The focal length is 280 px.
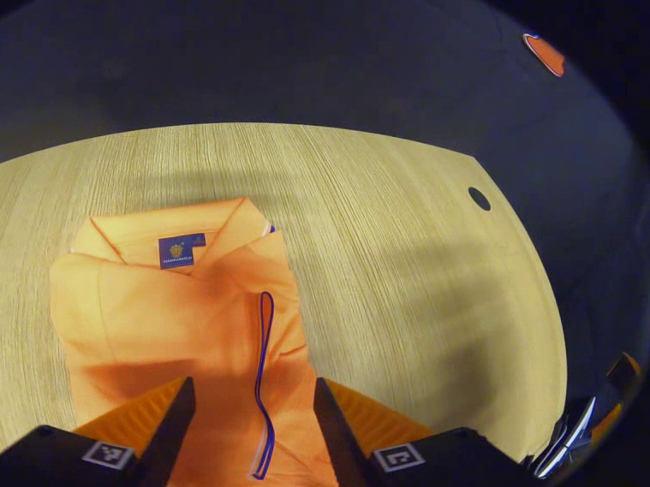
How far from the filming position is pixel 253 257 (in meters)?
0.207

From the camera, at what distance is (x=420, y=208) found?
13.52 inches

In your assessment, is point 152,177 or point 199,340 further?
point 152,177

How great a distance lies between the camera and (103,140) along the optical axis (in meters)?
0.238

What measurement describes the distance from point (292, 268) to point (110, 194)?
0.634 ft

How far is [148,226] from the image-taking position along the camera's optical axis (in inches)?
7.58

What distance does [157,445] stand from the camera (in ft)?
0.200

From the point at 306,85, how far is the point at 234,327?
322 millimetres

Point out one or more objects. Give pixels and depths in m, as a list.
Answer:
- orange shirt (174, 318): 0.160 m
- wooden table (408, 284): 0.258 m

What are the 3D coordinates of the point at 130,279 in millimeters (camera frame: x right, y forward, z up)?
(-139, 159, -27)

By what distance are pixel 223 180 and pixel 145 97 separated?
159mm

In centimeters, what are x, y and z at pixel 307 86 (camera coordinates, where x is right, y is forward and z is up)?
(-0.6, 29.8, 22.7)

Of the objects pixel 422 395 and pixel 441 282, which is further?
pixel 441 282

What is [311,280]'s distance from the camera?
0.727 ft

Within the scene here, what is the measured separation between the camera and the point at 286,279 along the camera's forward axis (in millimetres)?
206

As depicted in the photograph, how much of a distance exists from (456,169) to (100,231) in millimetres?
563

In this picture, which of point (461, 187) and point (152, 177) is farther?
point (461, 187)

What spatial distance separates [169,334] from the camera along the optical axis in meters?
0.153
